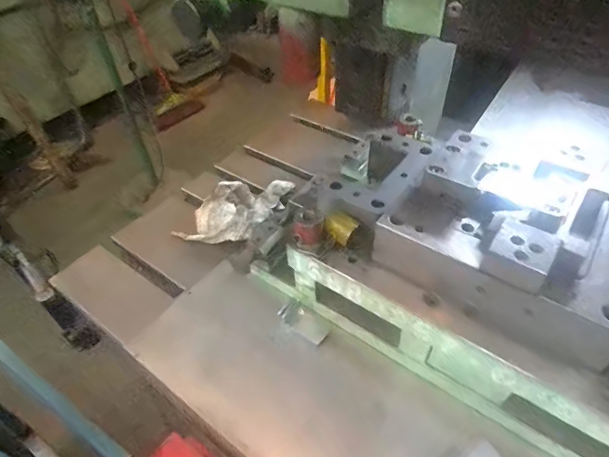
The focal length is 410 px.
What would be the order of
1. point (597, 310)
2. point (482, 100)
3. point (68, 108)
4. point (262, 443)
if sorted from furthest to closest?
point (68, 108)
point (482, 100)
point (262, 443)
point (597, 310)

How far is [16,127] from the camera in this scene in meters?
2.266

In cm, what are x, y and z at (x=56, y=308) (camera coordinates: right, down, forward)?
(-42.4, 13.7, 70.5)

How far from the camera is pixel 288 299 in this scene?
647 millimetres

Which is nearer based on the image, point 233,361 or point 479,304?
point 479,304

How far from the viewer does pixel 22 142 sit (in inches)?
93.21

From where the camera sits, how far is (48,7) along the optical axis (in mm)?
1637

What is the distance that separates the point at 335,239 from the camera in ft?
1.855

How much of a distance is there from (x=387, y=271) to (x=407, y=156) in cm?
20.3

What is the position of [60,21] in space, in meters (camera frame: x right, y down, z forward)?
(-1.045, -0.887, 1.762)

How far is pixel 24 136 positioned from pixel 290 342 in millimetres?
2416

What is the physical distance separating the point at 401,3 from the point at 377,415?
0.483 m

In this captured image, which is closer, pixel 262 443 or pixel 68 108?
pixel 262 443

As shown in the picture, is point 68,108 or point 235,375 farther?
point 68,108

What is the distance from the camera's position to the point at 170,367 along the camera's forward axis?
601 millimetres

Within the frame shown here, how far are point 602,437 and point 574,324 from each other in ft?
0.409

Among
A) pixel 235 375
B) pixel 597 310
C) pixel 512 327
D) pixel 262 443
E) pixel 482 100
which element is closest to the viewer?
pixel 597 310

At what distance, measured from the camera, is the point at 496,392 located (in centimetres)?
50.2

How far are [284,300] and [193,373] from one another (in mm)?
170

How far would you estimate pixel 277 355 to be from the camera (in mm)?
607

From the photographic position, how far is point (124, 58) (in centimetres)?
246.1

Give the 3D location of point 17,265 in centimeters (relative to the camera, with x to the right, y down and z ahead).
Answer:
(-51.2, 6.6, 73.6)

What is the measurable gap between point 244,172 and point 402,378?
23.43 inches
